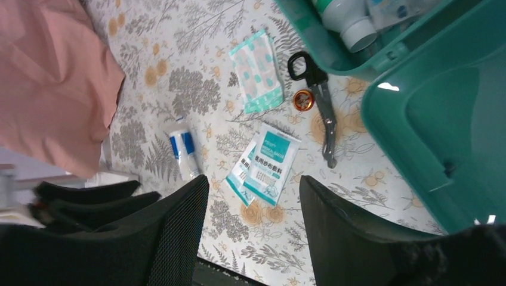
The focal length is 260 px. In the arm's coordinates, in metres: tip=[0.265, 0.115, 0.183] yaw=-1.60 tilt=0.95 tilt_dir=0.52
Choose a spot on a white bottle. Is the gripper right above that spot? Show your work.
White bottle: at (345, 20)
Where the gripper would land: (349, 147)
Error right in the image ≈ 0.005 m
Error up in the image ≈ 0.125 m
Image right, in the arm's axes = (cos(yaw), sin(yaw)) = (cos(-1.60), sin(-1.60)) = (-0.029, -1.000)
Image up, in the arm's axes = (-sin(yaw), cos(yaw)) = (1.000, -0.029)
Move = error right · image right + error up · image up = 0.005 · (-0.029, -1.000) + 0.125 · (1.000, -0.029) = (0.125, -0.009) m
New position = tip + move = (0.265, 0.115) + (0.125, -0.009) = (0.390, 0.106) m
Length of the move = √(0.125² + (-0.009)²) = 0.125 m
Lined up (within 0.02 m)? 0.125 ≥ 0.02, so no
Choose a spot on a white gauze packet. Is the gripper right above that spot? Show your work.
White gauze packet: at (276, 149)
Where the gripper would land: (349, 147)
Error right in the image ≈ -0.092 m
Error up in the image ≈ -0.008 m
Image right, in the arm's axes = (cos(yaw), sin(yaw)) = (cos(-1.60), sin(-1.60)) = (-0.029, -1.000)
Image up, in the arm's axes = (-sin(yaw), cos(yaw)) = (1.000, -0.029)
Move = error right · image right + error up · image up = -0.092 · (-0.029, -1.000) + (-0.008) · (1.000, -0.029) = (-0.005, 0.092) m
New position = tip + move = (0.265, 0.115) + (-0.005, 0.092) = (0.260, 0.207) m
Length of the move = √((-0.005)² + 0.092²) = 0.092 m
Lined up (within 0.02 m)? 0.092 ≥ 0.02, so no
